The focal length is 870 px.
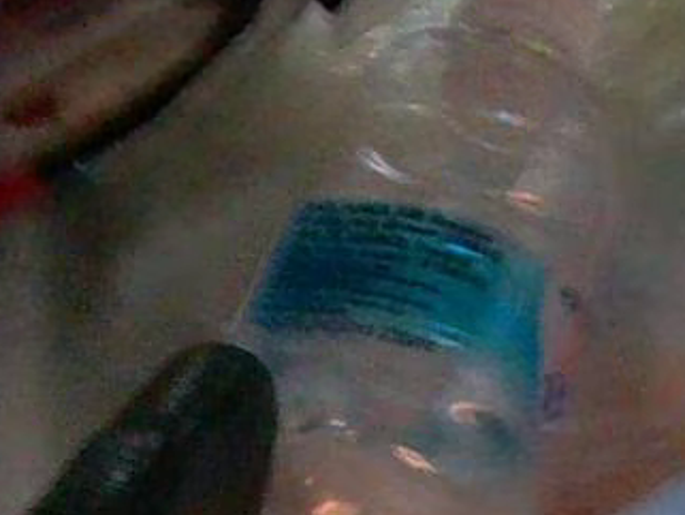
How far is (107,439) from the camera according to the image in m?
0.08

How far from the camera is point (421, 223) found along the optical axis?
0.440 feet

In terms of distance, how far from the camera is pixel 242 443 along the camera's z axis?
0.09 metres

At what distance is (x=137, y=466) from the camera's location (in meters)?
0.07

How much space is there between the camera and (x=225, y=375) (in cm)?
9.0
